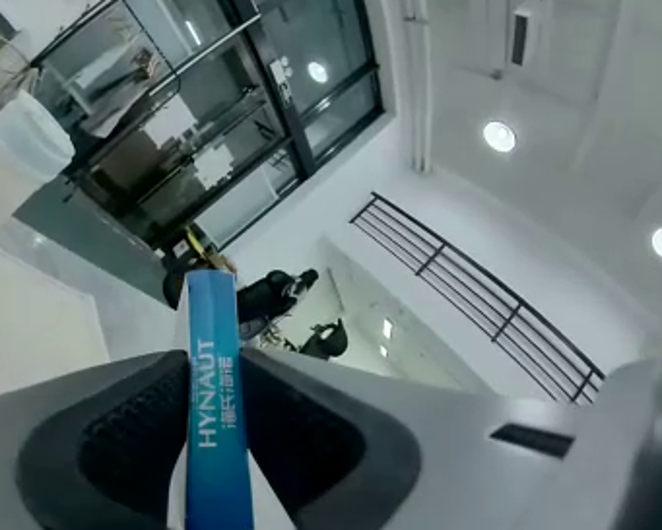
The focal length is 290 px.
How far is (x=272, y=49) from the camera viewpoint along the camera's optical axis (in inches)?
105.26

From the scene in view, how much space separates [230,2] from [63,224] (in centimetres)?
260.4

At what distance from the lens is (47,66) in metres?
1.210

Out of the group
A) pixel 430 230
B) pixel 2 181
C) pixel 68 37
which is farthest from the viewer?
pixel 430 230

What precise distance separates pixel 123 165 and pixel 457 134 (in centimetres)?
529.1

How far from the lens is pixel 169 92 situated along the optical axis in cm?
216.9

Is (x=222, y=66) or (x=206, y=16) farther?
(x=222, y=66)

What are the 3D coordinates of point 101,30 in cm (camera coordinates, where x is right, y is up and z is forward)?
(-165.0, 186.9, 135.1)

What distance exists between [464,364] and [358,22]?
4.867 meters

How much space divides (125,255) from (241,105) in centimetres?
210.7

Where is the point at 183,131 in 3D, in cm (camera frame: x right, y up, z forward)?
(-146.3, 139.9, 257.1)

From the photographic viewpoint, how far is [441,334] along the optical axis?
14.591 feet

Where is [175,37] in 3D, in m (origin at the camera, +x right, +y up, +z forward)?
(-1.249, 2.076, 1.905)

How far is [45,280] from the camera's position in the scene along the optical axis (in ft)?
0.604

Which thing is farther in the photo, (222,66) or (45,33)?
(222,66)

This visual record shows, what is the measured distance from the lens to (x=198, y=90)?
7.938 ft

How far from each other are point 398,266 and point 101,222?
4.256 metres

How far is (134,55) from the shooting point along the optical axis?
156.7 cm

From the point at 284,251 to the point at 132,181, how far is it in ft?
8.844

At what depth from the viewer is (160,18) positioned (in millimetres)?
1686

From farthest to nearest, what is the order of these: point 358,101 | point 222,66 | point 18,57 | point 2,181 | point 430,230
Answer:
point 430,230, point 358,101, point 222,66, point 18,57, point 2,181

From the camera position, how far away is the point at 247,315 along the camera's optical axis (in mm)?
2014

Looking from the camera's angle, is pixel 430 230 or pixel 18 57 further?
pixel 430 230
